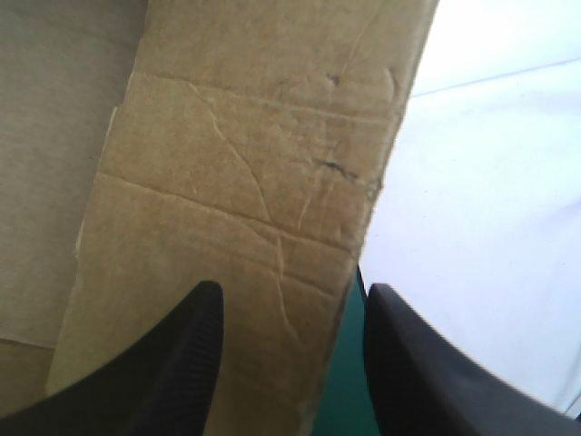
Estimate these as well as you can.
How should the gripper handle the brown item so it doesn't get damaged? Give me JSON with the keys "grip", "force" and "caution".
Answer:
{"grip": "pinch the edge between the two fingers", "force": "gentle", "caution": "it is already creased, so avoid bending or crushing it further"}
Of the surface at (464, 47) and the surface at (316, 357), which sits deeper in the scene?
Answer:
the surface at (464, 47)
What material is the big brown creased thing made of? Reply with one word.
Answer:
Cardboard
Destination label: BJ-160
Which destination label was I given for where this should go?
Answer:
The destination label is BJ-160.
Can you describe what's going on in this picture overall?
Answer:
A large piece of creased brown cardboard fills much of the view, with two dark gripper fingers reaching in from the bottom edge. To the right is a pale, whitish surface, and a patch of dark green shows between the fingers.
